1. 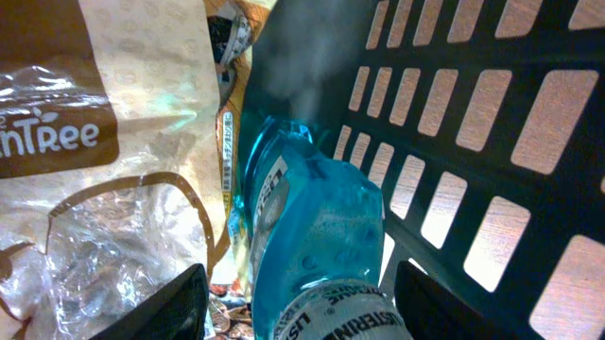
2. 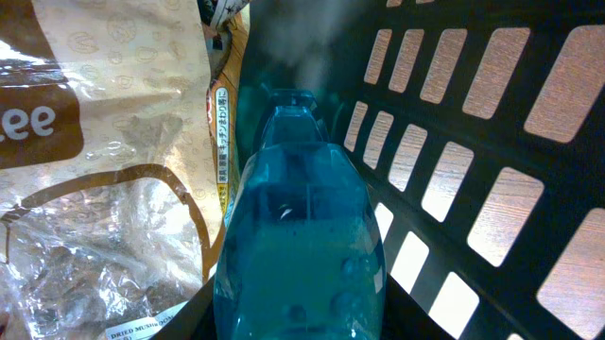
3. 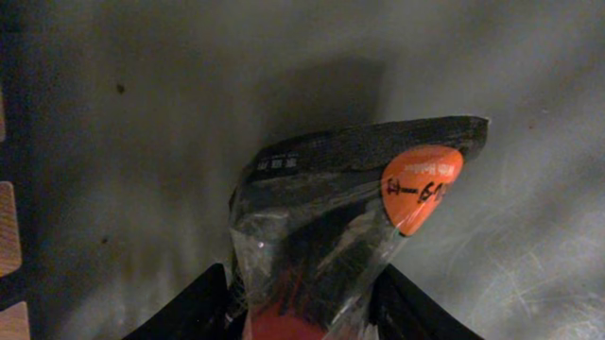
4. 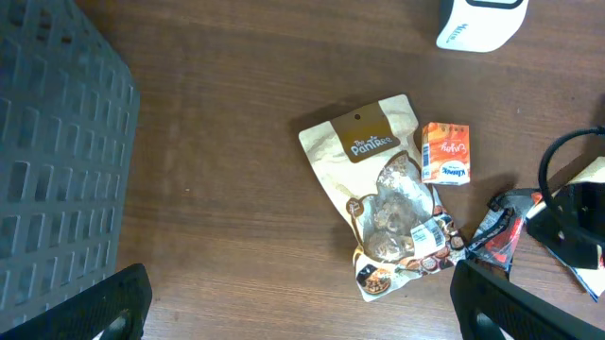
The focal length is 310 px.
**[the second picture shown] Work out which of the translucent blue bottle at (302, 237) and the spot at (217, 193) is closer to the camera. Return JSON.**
{"answer": "translucent blue bottle at (302, 237)"}

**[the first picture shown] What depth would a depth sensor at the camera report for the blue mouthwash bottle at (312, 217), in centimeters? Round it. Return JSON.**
{"answer_cm": 9}

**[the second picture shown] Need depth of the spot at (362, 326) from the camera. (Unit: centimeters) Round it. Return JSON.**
{"answer_cm": 6}

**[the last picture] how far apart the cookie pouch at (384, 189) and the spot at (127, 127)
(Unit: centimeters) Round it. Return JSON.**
{"answer_cm": 32}

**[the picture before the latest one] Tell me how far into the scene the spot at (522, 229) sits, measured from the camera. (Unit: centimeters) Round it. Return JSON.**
{"answer_cm": 9}

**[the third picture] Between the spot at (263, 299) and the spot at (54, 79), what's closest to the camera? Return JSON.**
{"answer": "spot at (263, 299)"}

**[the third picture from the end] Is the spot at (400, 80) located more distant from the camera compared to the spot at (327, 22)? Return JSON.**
{"answer": false}

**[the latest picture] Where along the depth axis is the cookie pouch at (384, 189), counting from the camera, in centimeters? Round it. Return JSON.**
{"answer_cm": 37}

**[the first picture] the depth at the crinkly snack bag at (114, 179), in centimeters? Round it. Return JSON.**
{"answer_cm": 14}

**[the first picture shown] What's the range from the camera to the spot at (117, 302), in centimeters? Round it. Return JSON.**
{"answer_cm": 17}

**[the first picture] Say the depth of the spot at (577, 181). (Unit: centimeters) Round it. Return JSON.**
{"answer_cm": 7}

